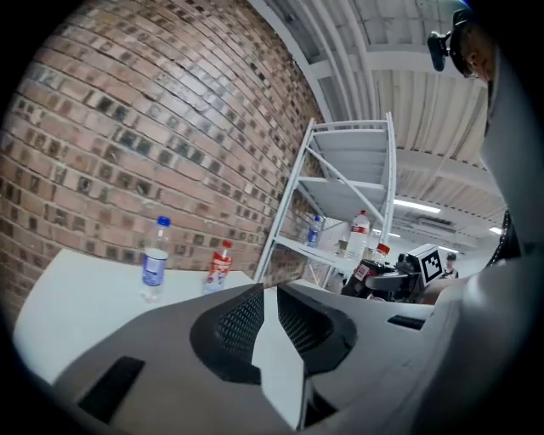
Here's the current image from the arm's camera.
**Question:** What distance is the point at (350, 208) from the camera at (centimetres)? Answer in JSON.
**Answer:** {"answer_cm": 97.9}

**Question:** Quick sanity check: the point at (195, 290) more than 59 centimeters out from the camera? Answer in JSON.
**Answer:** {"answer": false}

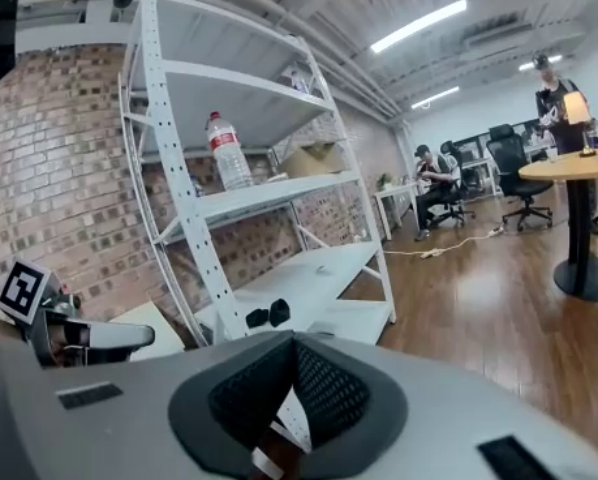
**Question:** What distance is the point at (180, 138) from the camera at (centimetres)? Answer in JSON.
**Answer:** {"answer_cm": 77.4}

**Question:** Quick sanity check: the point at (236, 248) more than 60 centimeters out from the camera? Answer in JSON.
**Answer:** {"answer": true}

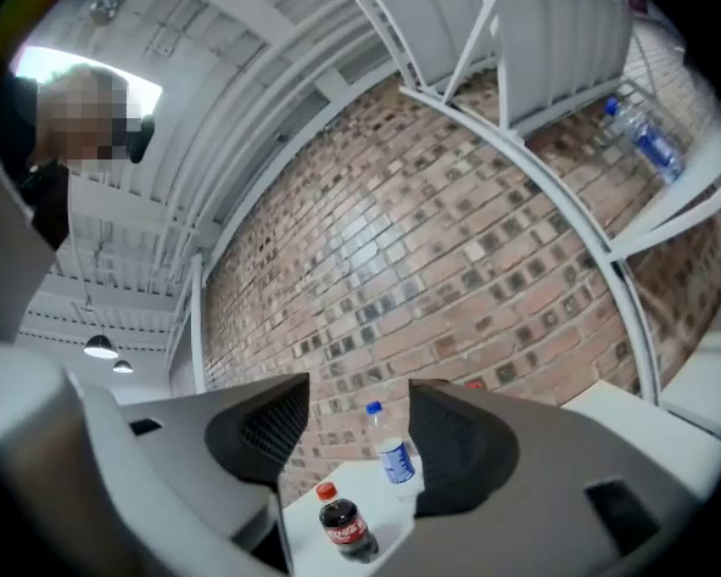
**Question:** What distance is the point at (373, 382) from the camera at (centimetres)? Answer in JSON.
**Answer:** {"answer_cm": 52.7}

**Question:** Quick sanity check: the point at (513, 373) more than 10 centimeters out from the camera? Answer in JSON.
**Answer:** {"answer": true}

